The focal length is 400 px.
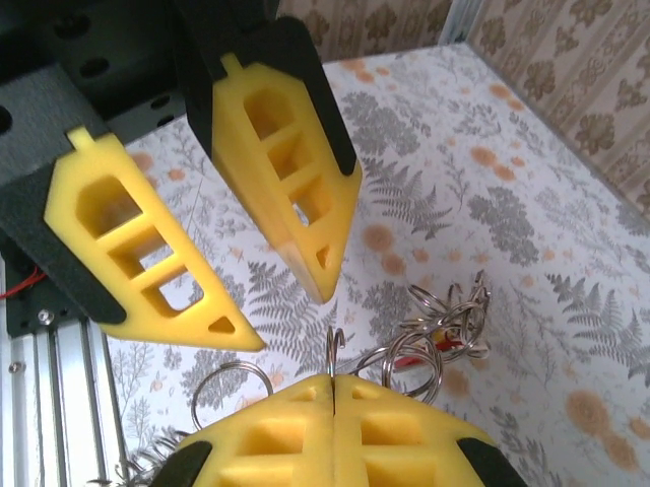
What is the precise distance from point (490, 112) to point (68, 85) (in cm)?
70.0

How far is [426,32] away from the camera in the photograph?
0.816 metres

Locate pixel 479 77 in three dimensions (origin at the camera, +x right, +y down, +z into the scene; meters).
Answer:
(0.277, -0.303, 0.719)

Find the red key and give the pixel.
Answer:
(408,359)

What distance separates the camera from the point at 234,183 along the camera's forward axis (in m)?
0.129

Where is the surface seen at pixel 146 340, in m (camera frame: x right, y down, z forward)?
(-0.041, 0.022, 0.089)

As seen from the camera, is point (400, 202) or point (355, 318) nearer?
point (355, 318)

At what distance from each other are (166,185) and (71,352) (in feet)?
0.733

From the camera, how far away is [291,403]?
76 mm

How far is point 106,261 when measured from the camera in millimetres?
82

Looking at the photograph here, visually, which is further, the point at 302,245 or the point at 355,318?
the point at 355,318

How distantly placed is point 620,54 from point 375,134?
14.69 inches

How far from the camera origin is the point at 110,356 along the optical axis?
0.387 m

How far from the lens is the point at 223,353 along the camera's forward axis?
401mm

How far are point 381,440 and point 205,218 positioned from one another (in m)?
0.448

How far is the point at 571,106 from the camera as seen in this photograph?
0.662 metres

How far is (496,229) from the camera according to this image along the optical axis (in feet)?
1.738

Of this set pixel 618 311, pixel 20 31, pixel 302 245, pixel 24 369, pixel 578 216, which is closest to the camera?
pixel 20 31
